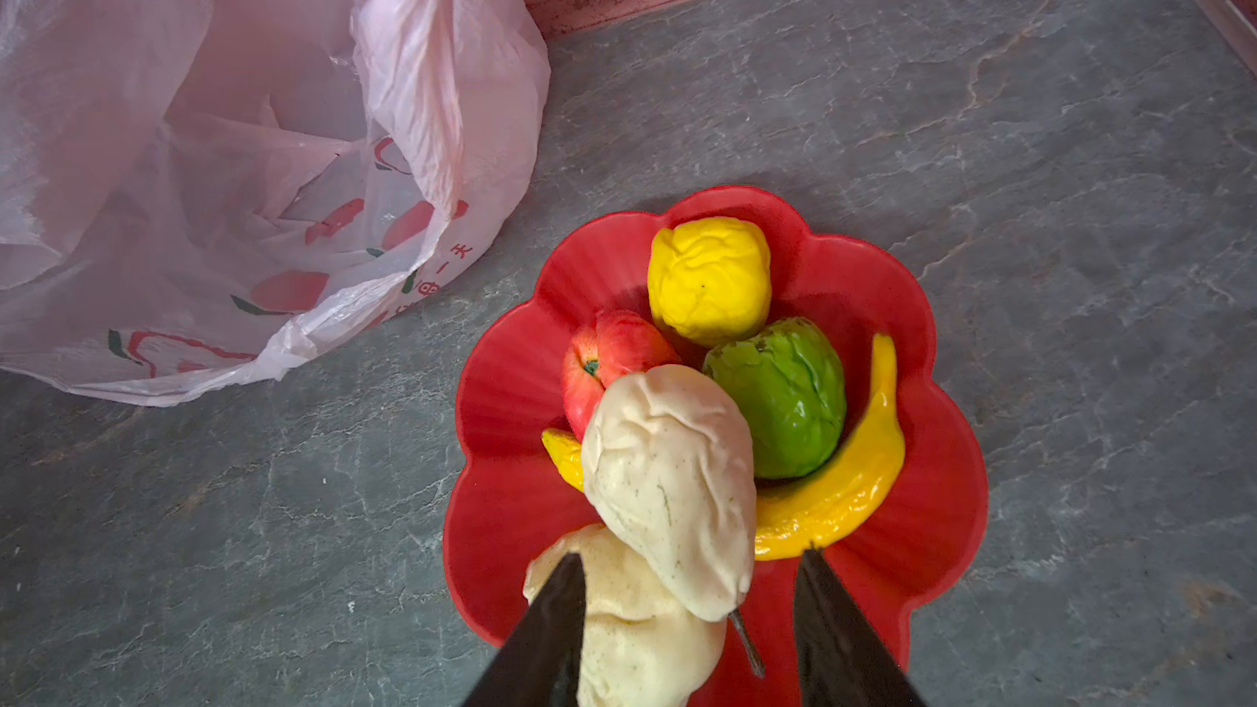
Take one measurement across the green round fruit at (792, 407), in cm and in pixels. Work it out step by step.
Actual span ≈ 6.1 cm
Opposite edges: (757, 335), (821, 465)
Span in pixels = √((821 - 757)² + (465 - 335)²) = 145 px
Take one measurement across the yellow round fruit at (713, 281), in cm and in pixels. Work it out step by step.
Actual span ≈ 6.0 cm
Opposite edges: (649, 285), (769, 279)
Span in pixels = √((769 - 649)² + (285 - 279)²) = 120 px
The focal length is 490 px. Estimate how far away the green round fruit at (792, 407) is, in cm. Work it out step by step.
Distance = focal length × actual span / span in pixels = 490 × 6.1 / 145 = 20.6 cm
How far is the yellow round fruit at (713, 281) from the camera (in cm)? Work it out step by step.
Distance = focal length × actual span / span in pixels = 490 × 6.0 / 120 = 24.5 cm
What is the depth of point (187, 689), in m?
0.291
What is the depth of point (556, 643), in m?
0.075
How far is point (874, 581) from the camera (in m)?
0.204
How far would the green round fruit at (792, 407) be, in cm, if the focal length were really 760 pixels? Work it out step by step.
Distance = focal length × actual span / span in pixels = 760 × 6.1 / 145 = 32.0 cm
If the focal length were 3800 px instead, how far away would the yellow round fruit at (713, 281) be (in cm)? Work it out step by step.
Distance = focal length × actual span / span in pixels = 3800 × 6.0 / 120 = 190.0 cm
